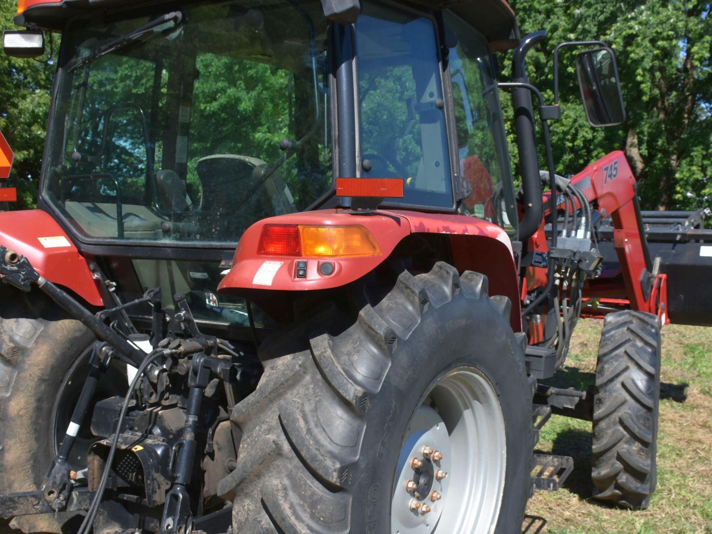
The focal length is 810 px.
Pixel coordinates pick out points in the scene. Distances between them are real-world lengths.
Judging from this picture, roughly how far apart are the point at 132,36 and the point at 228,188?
2.42 feet

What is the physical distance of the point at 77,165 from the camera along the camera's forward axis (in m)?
3.31

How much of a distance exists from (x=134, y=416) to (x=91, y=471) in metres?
0.25

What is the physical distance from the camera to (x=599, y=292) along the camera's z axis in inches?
239

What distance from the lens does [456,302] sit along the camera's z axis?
106 inches

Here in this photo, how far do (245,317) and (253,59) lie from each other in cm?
92

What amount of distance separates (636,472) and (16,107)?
1408cm

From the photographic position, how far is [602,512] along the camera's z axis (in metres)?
4.24

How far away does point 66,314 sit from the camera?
3079 millimetres

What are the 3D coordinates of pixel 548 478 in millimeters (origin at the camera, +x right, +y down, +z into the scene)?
(904, 996, 3799)

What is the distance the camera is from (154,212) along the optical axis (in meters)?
3.06

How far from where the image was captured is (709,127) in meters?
17.2

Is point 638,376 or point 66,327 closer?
point 66,327

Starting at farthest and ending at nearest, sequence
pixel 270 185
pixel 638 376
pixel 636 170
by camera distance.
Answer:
1. pixel 636 170
2. pixel 638 376
3. pixel 270 185

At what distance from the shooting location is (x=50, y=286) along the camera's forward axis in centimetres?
265

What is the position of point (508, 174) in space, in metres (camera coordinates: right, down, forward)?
(0.75, -0.45, 4.04)

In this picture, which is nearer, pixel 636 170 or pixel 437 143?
pixel 437 143

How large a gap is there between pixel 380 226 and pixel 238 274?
448 millimetres

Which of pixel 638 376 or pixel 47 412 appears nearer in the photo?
pixel 47 412

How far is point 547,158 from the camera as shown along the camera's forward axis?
404 cm

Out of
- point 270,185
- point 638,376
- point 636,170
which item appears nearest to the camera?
point 270,185

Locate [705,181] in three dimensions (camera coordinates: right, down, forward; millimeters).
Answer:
(7338, -1797, 17257)

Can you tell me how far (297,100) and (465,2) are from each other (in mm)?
936
